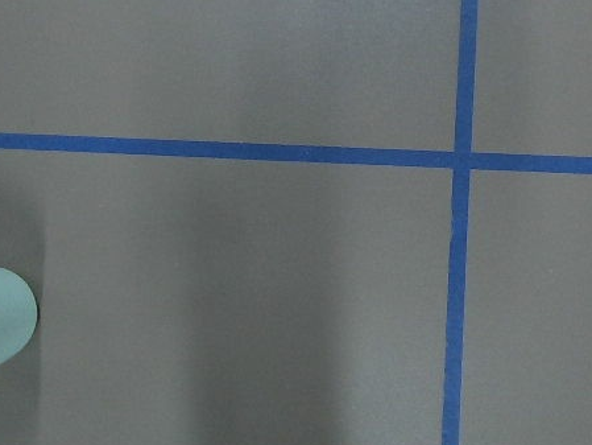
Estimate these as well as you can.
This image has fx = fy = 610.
> Please determine how far apart pixel x=9, y=242 and pixel x=464, y=31 are. Use centimeters.
31.3
> distance from camera to pixel x=253, y=115 in centimeters?
37.4
> What depth would a depth sensor at the camera report for pixel x=9, y=242 in centimeters?
39.4
> Find the depth of pixel x=431, y=433. Use centimeters.
36.7
> How far does the camera sit from pixel x=433, y=297 in centimeters?
36.5
